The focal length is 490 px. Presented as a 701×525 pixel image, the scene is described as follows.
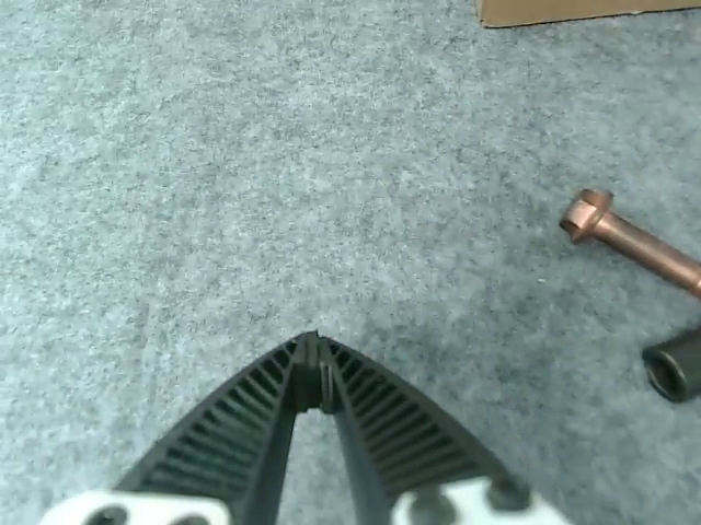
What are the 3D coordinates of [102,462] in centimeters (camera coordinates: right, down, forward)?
(-8.0, 6.4, 16.0)

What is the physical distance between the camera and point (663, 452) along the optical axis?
149 millimetres

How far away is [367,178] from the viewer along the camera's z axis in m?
0.19

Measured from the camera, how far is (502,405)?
0.16m

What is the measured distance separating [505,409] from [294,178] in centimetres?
11.4

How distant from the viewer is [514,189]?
18.7 centimetres

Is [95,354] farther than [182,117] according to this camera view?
No

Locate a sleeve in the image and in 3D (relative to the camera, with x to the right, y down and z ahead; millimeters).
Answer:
(677, 366), at (95, 30, 143)

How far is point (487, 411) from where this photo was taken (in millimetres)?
157

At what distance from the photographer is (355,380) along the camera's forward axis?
0.354ft

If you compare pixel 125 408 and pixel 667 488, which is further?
pixel 125 408

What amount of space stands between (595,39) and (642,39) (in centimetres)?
2.0

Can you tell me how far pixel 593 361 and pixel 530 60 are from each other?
12.8cm

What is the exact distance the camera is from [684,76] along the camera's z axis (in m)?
0.20

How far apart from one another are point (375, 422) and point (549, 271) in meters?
0.11

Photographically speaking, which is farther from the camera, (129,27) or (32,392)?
(129,27)

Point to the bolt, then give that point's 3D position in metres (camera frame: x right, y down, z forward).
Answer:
[629,234], at (0.093, -0.009, 0.165)

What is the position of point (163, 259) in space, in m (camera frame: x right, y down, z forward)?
(-0.070, -0.001, 0.187)

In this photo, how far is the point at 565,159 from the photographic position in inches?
7.51
